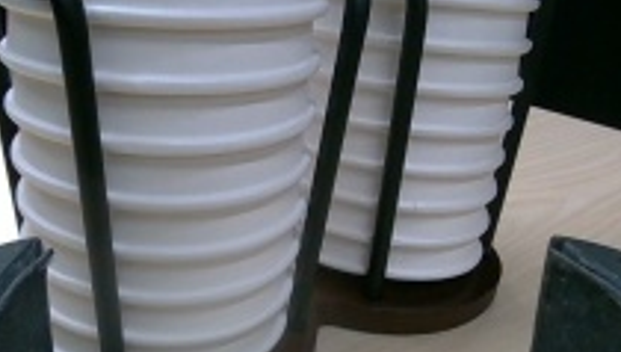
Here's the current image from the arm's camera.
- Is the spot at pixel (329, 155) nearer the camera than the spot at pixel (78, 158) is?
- no
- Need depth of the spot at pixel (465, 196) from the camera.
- About 23.3cm from the camera.
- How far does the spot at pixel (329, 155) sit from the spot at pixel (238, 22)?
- Around 6.0cm, point to point.
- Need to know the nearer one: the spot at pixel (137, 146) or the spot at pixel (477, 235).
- The spot at pixel (137, 146), it seems.
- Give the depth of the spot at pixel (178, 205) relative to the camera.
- Approximately 15.4cm.
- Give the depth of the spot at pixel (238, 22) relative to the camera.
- About 14.2cm from the camera.
